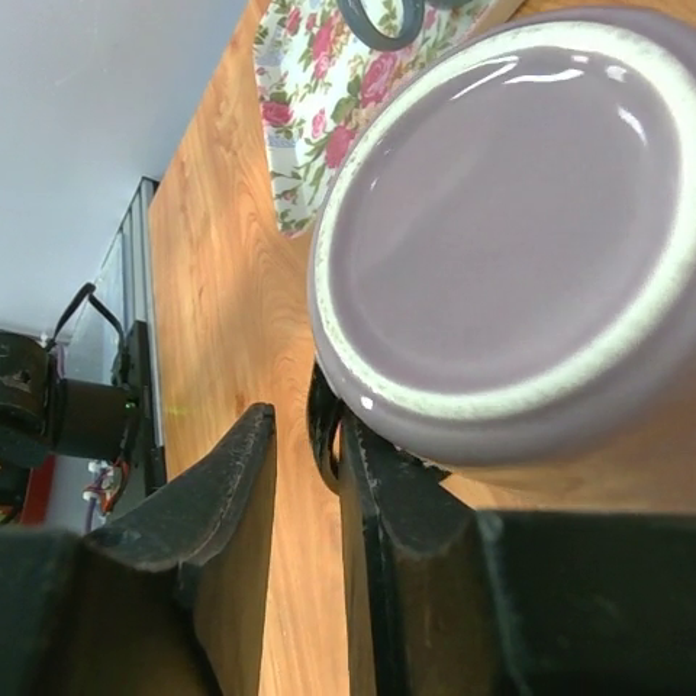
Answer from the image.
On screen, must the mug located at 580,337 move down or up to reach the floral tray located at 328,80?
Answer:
Up.
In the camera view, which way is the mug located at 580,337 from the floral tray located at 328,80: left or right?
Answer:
Right.
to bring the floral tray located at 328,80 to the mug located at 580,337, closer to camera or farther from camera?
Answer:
Closer.
